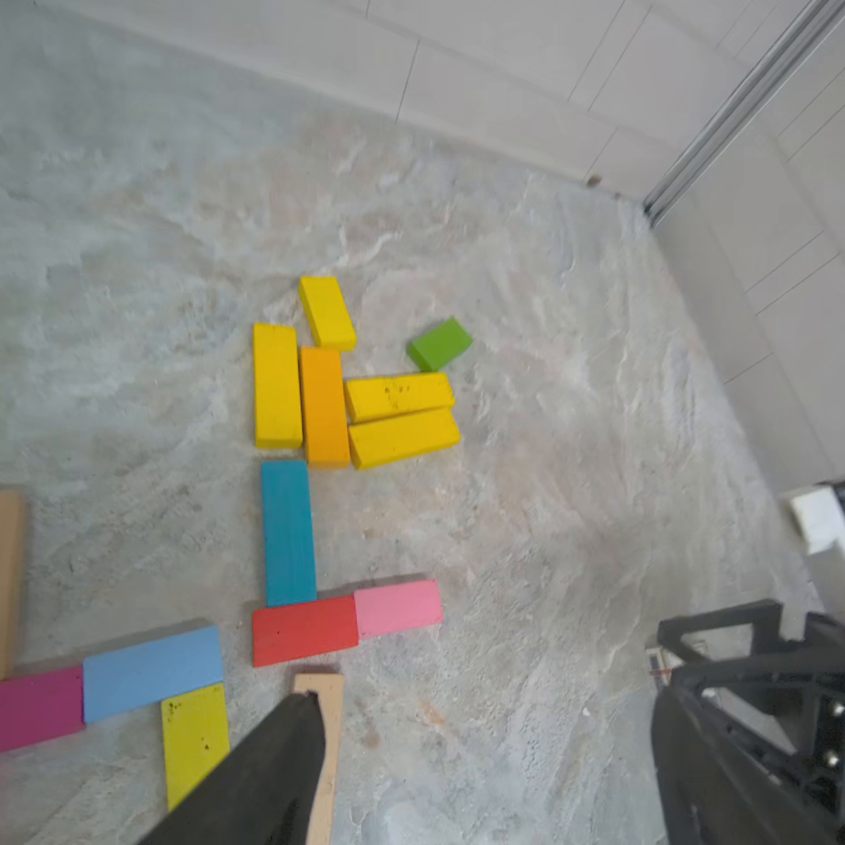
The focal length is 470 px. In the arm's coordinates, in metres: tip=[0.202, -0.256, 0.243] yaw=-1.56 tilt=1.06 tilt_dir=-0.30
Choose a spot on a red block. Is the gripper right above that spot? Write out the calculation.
Red block: at (305, 628)
Going straight down, the gripper lands at: (296, 723)
Offset right in the image ~ -0.005 m
Offset up in the image ~ 0.048 m
Image right, in the arm's axes = (cos(yaw), sin(yaw)) = (cos(-1.56), sin(-1.56)) = (0.011, -1.000)
Image up, in the arm's axes = (-sin(yaw), cos(yaw)) = (1.000, 0.011)
Move = offset right * image right + offset up * image up = -0.005 * (0.011, -1.000) + 0.048 * (1.000, 0.011) = (0.048, 0.006) m
New position = tip + move = (0.202, -0.256) + (0.048, 0.006) = (0.250, -0.250) m
Length of the move = sqrt(0.048**2 + 0.006**2) = 0.048 m
Lined up (within 0.02 m)? 0.048 >= 0.02, so no
